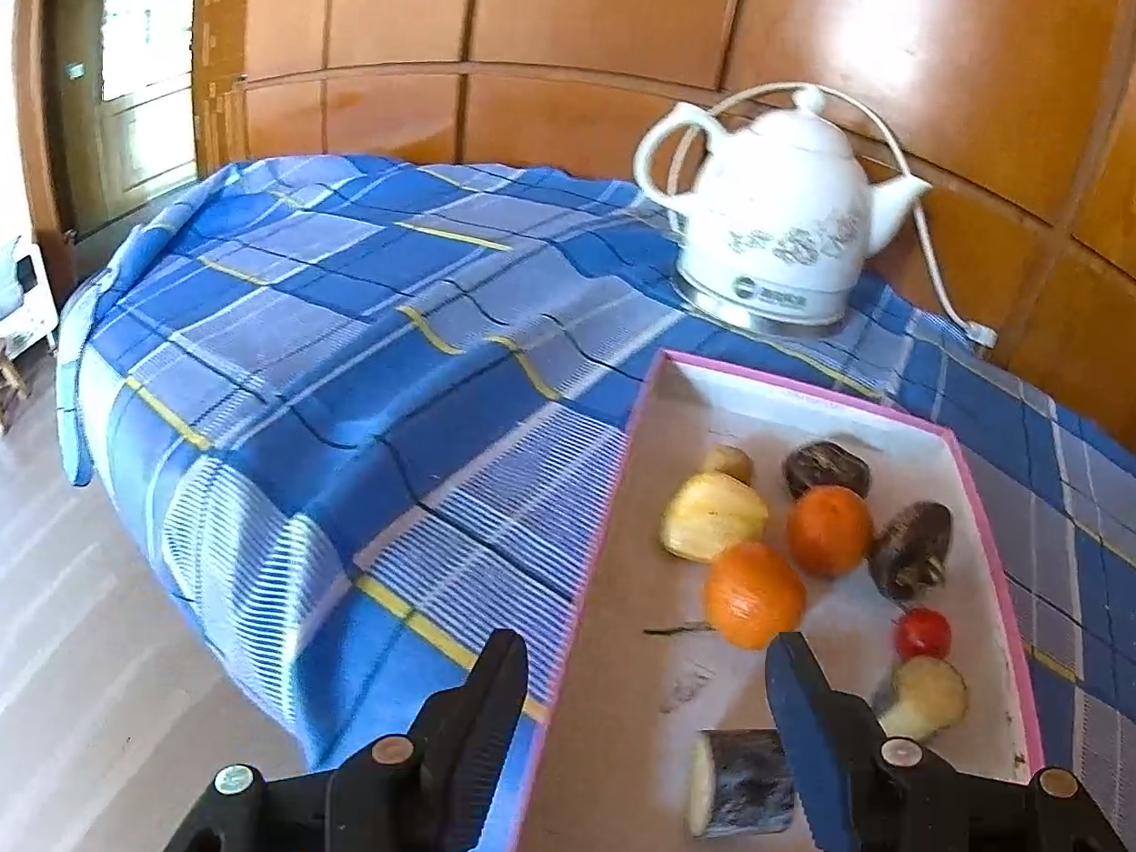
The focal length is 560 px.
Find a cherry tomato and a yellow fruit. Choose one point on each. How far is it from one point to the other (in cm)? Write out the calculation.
Cherry tomato: at (923, 634), depth: about 20.6 cm
Yellow fruit: at (717, 511), depth: about 23.1 cm
Offset in the image plane: about 9.9 cm
Depth offset = 23.1 - 20.6 = 2.5 cm
Distance = sqrt(offset in the image plane^2 + depth offset^2) = sqrt(9.9^2 + 2.5^2) = 10.2 cm
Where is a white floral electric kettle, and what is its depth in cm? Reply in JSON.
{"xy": [782, 211], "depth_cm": 35.2}
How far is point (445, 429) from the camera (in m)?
0.259
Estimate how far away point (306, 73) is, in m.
0.674
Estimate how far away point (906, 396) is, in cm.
37.8
